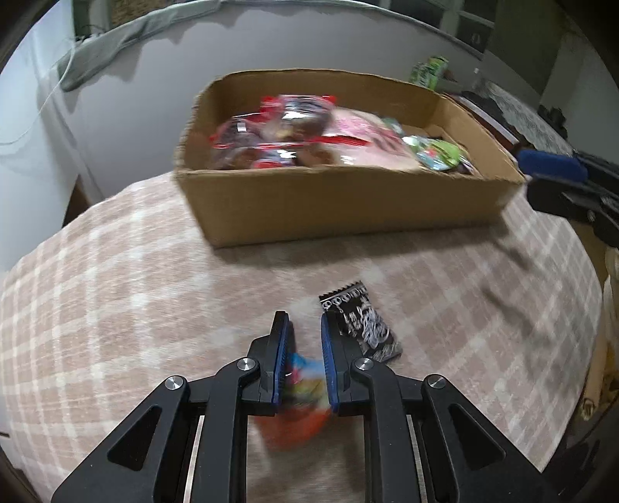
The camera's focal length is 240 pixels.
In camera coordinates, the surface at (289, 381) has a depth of 10.5 cm.
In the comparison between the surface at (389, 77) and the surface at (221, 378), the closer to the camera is the surface at (221, 378).
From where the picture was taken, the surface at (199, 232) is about 15.3 cm away.
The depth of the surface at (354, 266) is 14.8 cm.
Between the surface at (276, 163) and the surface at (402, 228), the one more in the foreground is the surface at (276, 163).
